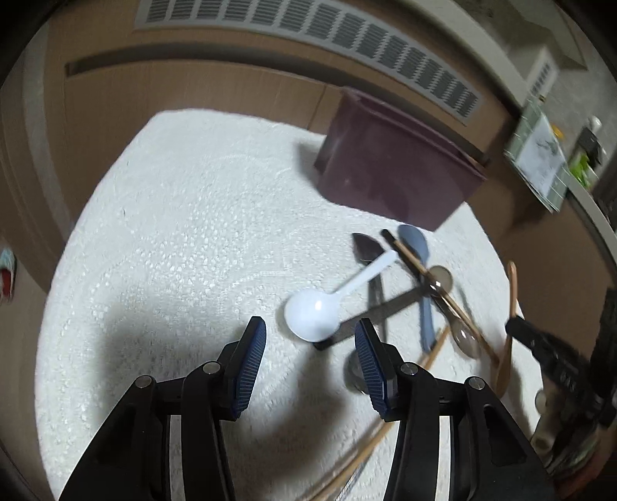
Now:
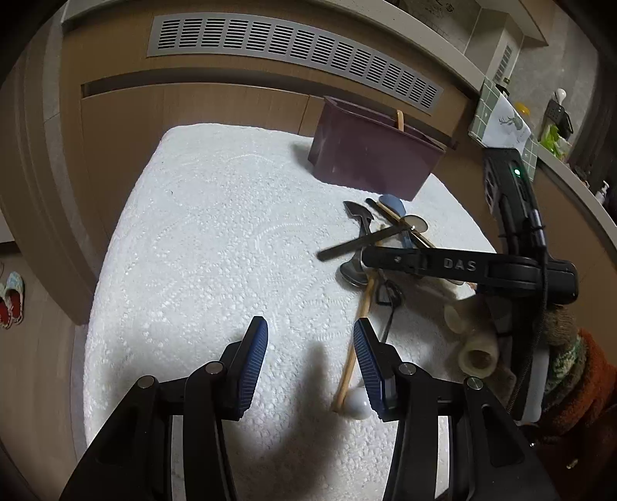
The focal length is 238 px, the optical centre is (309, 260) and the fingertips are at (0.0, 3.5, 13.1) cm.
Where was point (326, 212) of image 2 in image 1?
[326, 251]
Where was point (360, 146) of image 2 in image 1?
[382, 155]
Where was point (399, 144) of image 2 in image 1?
[430, 160]
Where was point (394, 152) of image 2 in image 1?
[423, 170]
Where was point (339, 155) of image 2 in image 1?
[354, 163]
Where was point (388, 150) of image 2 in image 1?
[416, 166]
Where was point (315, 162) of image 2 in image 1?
[323, 169]
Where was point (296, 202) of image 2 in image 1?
[287, 234]
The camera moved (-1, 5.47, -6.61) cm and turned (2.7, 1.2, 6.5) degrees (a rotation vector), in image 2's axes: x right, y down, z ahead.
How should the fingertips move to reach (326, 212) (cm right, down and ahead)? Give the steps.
Match in image 1: (326, 251)
Lens distortion: small
Without the rotation = (326, 251) rotated by (-2.7, -1.2, -6.5) degrees = (321, 261)
Parallax in y = 261 - 212 = 49 px
Pixels from centre = 261 - 260 = 1 px
Depth = (focal length * move down - pixels from centre * move ahead) / parallax = (238 * 5.47 - 1 * (-6.61)) / 49 = (1301.86 - (-6.61)) / 49 = 1308.47 / 49 = 26.7 cm
Right of the camera = (x - centre x) * depth / focal length = (326 - 309) * 26.7 / 238 = 1.9 cm
Down from the camera = (y - centre y) * depth / focal length = (212 - 260) * 26.7 / 238 = -5.4 cm
From the fingertips = (right, down, depth) - fingertips = (1.9, -5.4, 26.7) - (0.0, 3.5, 13.1) = (1.9, -8.9, 13.6) cm
Between the fingers? no
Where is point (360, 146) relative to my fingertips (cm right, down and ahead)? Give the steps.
Match in image 1: (382, 155)
Lens distortion: too large to triangulate
Depth by eye ≈ 27.1 cm
Right of the camera ≈ 6.5 cm
Down from the camera ≈ -14.5 cm
From the fingertips = (right, down, depth) - fingertips = (6.5, -14.5, 27.1) - (0.0, 3.5, 13.1) = (6.5, -18.0, 14.0) cm
Between the fingers? no
